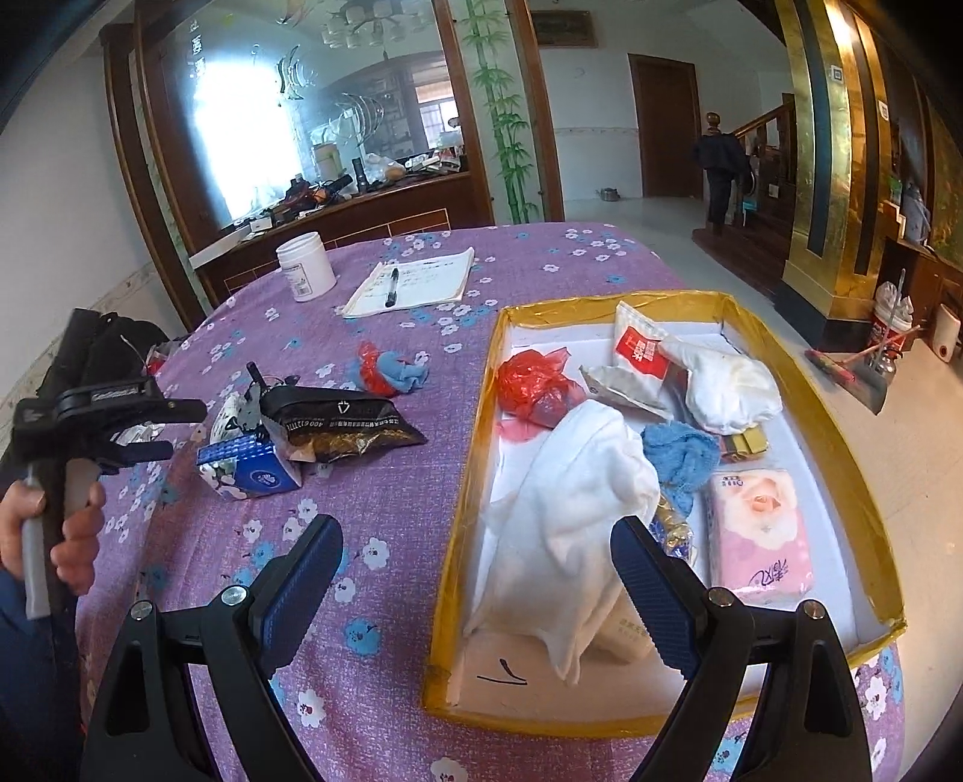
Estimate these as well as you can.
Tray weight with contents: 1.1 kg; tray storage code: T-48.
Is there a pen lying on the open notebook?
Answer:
Yes, a dark pen is lying on the notebook.
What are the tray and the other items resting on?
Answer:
They are on a table covered with a purple floral cloth.
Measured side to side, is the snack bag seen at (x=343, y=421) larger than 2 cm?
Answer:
yes
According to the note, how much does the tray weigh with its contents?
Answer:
1.1 kg
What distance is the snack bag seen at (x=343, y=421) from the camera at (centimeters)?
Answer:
Somewhere near 24.9 cm.
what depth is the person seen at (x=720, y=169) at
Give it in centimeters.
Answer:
189.0 cm, roughly.
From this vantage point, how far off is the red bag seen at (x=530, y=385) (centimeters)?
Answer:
I'd say 25.5 cm.
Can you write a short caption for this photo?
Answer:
Gripper jaws reach toward a yellow-edged tray of cloths and packets on a flowery tablecloth.
